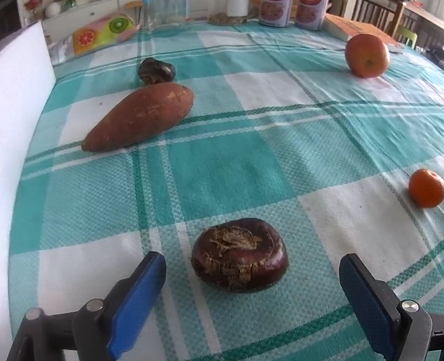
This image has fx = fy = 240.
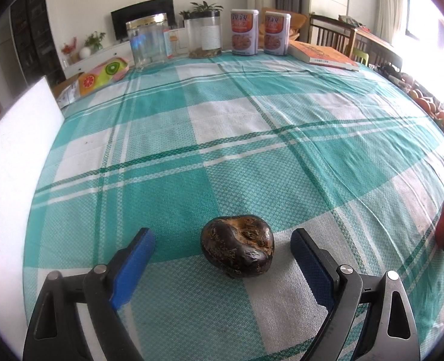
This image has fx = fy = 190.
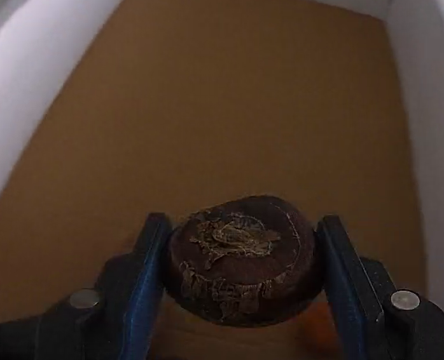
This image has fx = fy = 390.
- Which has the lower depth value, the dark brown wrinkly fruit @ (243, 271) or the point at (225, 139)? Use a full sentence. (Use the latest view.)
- Looking at the dark brown wrinkly fruit @ (243, 271) and the point at (225, 139), the camera sits closer to the dark brown wrinkly fruit @ (243, 271).
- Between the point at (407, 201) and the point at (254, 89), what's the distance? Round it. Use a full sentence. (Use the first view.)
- The straight-line distance between the point at (407, 201) and the point at (254, 89) is 0.18m.
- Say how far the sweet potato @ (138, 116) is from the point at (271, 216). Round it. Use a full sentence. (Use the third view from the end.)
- The sweet potato @ (138, 116) and the point at (271, 216) sit about 0.11m from each other.
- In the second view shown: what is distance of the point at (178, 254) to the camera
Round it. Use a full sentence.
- The photo places the point at (178, 254) at a depth of 0.11m.
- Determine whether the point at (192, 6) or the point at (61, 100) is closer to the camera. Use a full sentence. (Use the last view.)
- The point at (192, 6) and the point at (61, 100) differ in depth, and the closer of them is the point at (61, 100).
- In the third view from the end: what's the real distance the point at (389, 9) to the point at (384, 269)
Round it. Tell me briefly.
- Straight-line distance, the point at (389, 9) to the point at (384, 269): 2.20m.
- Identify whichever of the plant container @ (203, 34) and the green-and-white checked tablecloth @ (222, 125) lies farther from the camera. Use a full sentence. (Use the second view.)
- Measured from the camera, the farther of the plant container @ (203, 34) and the green-and-white checked tablecloth @ (222, 125) is the plant container.
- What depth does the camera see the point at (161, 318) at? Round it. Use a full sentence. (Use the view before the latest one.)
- From where the picture was taken, the point at (161, 318) is about 0.08m away.
